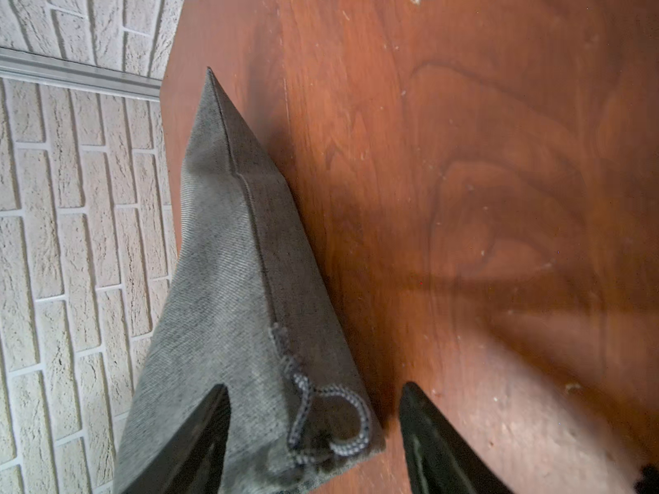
> Between the spot at pixel column 382, row 339 and the spot at pixel column 624, row 151, what's the distance in inches? Roughly is fine.
4 inches.
> Tell me how far into the scene the spot at pixel column 618, row 387 sits, measured from the camera. Answer in inches. Roughly is fine.
3 inches.
> At what distance from the camera does the spot at pixel column 501, row 199 appear in inches? Roughly is fine.
4 inches.
> how far away is the spot at pixel column 501, row 199 from the spot at pixel column 373, row 161
Answer in inches. Roughly is fine.
2 inches.
> Tell me the distance from the viewpoint to the spot at pixel column 382, row 339. Answer in inches. Roughly is fine.
6 inches.
> For my depth test, please say which of the spot at pixel column 624, row 151 and the spot at pixel column 231, row 109 is the farther object.
The spot at pixel column 231, row 109.
